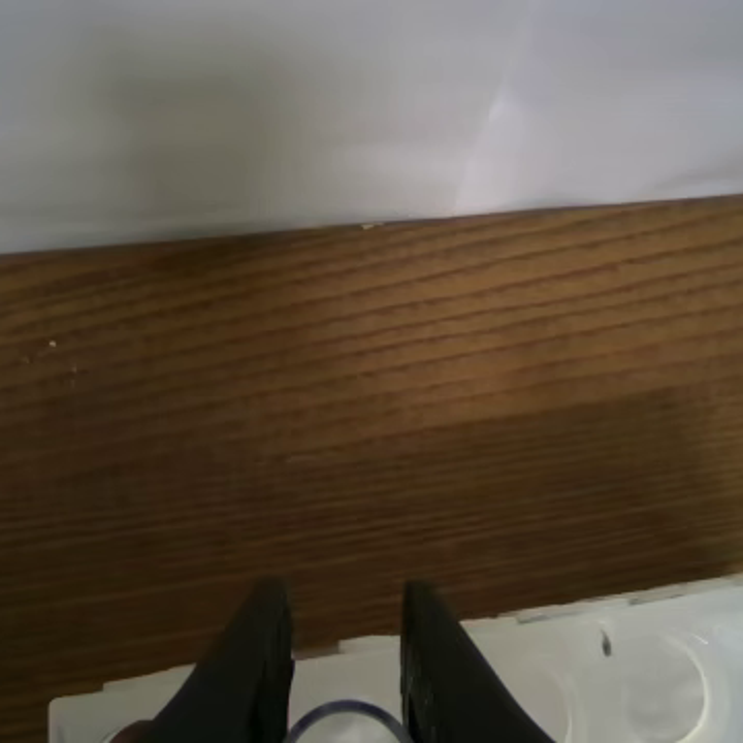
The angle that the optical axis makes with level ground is 67 deg.
